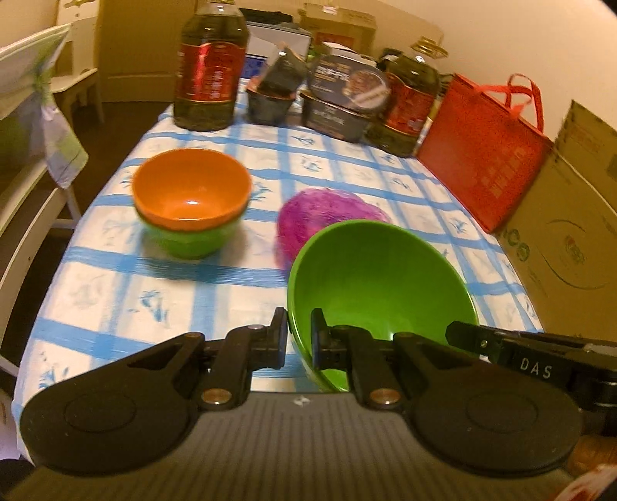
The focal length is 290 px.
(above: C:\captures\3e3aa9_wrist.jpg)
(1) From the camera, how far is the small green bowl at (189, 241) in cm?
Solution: Somewhere near 30.1 centimetres.
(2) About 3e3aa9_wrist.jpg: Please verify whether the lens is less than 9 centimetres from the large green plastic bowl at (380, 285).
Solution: Nope.
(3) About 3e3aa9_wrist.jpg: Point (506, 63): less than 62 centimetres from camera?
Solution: Nope.
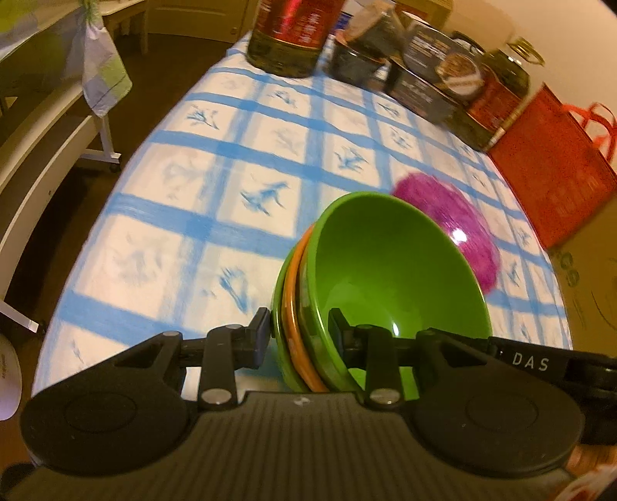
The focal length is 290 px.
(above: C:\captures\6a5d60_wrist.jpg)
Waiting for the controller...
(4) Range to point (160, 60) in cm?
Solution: Roughly 123.5 centimetres from the viewpoint.
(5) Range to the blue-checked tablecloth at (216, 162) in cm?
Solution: Estimated at 32.4 centimetres.
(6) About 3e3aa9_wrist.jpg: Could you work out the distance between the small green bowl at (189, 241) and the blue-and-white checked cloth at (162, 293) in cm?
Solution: About 7.6 centimetres, straight-line.
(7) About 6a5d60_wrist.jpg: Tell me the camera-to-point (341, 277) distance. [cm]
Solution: The camera is 20.1 centimetres from point (341, 277).
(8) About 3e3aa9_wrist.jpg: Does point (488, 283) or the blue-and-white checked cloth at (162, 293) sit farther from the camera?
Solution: That would be point (488, 283).
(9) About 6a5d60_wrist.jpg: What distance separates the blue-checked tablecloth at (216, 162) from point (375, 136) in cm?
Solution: 28.8 centimetres
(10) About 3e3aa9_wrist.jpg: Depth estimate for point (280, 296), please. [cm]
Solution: I'd estimate 35.3 centimetres.
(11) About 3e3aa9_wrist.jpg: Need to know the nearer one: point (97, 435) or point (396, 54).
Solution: Pretty sure it's point (97, 435).
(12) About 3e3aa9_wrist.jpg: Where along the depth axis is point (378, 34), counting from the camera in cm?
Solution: Somewhere near 145.3 centimetres.
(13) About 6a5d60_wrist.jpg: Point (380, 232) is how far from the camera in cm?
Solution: Looks like 19.7 centimetres.
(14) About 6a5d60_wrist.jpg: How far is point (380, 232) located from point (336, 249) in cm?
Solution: Approximately 3.5 centimetres.
